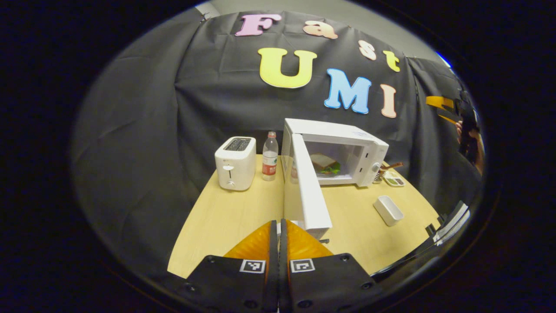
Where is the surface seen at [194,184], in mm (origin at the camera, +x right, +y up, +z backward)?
(-678, -231, -971)

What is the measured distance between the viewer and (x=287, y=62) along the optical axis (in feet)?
2.049

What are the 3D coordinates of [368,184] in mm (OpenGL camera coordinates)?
(458, -144, -586)

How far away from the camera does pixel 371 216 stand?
42.5cm

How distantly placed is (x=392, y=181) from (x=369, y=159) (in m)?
0.362

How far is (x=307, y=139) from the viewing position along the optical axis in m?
0.482

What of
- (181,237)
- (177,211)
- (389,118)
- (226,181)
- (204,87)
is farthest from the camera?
(389,118)

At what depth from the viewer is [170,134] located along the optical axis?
0.632 metres

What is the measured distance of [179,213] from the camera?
717 millimetres

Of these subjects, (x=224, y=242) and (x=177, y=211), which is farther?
(x=177, y=211)

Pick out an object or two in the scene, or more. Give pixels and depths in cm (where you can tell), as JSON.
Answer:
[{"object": "small white tray", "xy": [388, 210], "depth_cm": 38.8}, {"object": "bottle", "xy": [269, 155], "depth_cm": 58.3}, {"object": "microwave door", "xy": [306, 187]}, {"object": "sandwich", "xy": [325, 164], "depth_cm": 68.4}, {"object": "counter", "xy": [226, 217], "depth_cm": 41.2}, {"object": "toaster", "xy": [235, 163], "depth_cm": 47.5}]

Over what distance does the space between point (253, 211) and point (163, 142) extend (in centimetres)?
65.2

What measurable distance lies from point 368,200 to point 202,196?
72.5cm

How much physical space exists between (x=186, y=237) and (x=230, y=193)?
27.8 centimetres

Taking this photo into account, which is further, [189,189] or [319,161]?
[189,189]

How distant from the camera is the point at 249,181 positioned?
55.8 centimetres

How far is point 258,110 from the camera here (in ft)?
2.420

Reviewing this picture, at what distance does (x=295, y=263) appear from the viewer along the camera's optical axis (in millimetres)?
61
